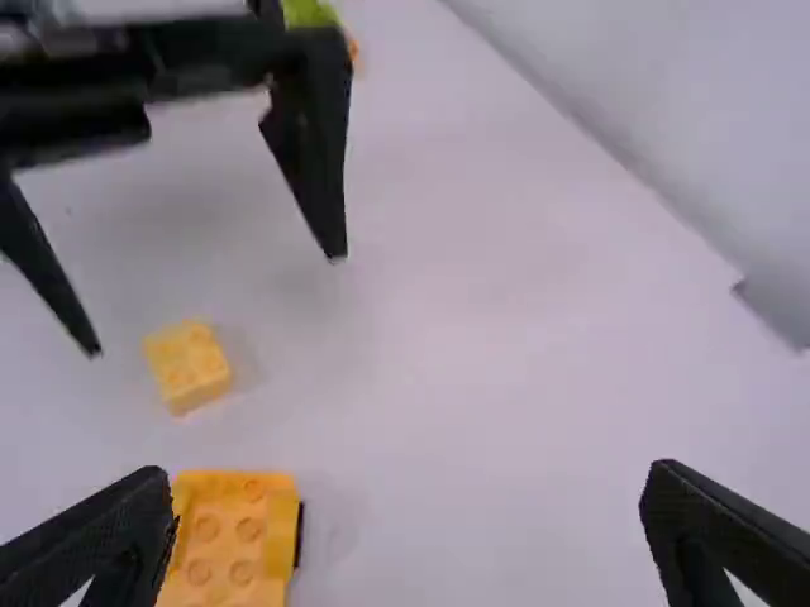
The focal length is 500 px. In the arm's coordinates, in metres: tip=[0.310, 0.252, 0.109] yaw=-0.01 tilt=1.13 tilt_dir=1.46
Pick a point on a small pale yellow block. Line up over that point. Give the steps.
Small pale yellow block: pixel (186, 367)
Spot straight below the gripper: (343, 603)
Offset right in the image ≈ -0.084 m
Offset up in the image ≈ 0.095 m
Image right, in the arm's axes = (cos(yaw), sin(yaw)) = (cos(-0.01), sin(-0.01)) = (1.000, -0.010)
Image up, in the arm's axes = (-sin(yaw), cos(yaw)) = (0.010, 1.000)
Move = offset right × image right + offset up × image up = -0.084 × (1.000, -0.010) + 0.095 × (0.010, 1.000) = (-0.083, 0.096) m
Goal = tip + move = (0.310, 0.252) + (-0.083, 0.096) = (0.227, 0.348) m
Length of the move = √((-0.083)² + 0.096²) = 0.127 m
Lined up to begin with (within 0.02 m)? 0.127 ≥ 0.02, so no
